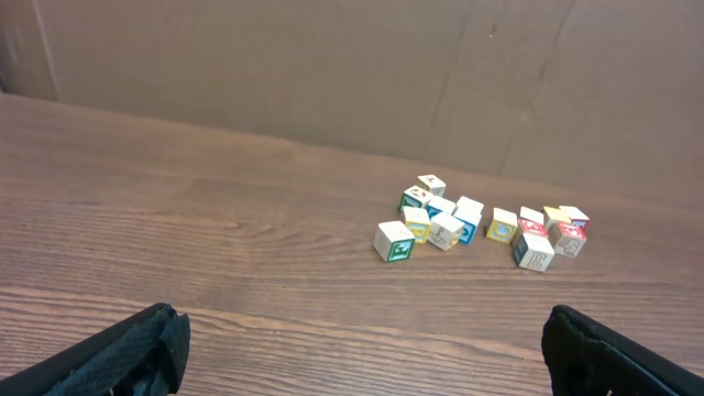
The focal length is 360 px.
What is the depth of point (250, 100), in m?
0.591
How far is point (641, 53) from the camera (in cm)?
54.4
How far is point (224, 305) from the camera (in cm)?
29.4
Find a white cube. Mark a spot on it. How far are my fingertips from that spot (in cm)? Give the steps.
Where the fingertips would meet: pixel (349, 325), depth ≈ 9.5 cm
White cube: pixel (446, 232), depth ≈ 40.6 cm
Ahead = object depth - fingertip depth = 40.6 - 9.5 = 31.1 cm
Right of the fingertips ≈ 10.7 cm
Down from the fingertips ≈ 0.5 cm
Distance = √(ahead² + right² + down²) = √(31.1² + 10.7² + 0.5²) = 32.9 cm
